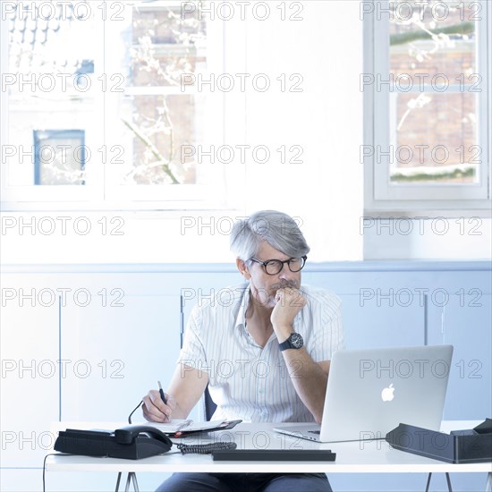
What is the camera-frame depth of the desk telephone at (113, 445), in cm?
389.9
